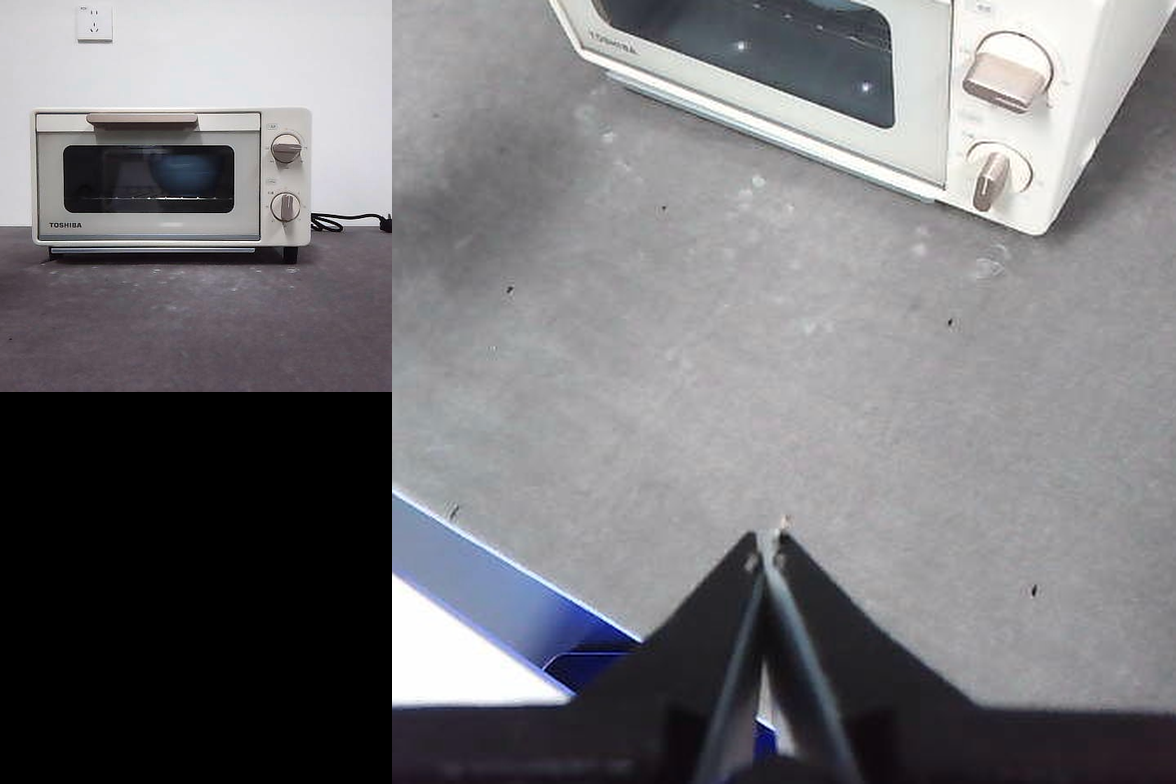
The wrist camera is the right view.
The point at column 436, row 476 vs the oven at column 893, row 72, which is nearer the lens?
The oven at column 893, row 72 is closer.
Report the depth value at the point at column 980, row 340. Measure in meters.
It's roughly 0.480 m from the lens.
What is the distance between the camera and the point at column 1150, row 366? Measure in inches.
18.0 in, roughly.
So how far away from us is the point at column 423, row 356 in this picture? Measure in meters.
That's 0.536 m.
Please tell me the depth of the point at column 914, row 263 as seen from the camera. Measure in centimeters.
It's 50.7 cm away.
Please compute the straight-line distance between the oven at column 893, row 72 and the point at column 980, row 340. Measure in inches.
6.4 in
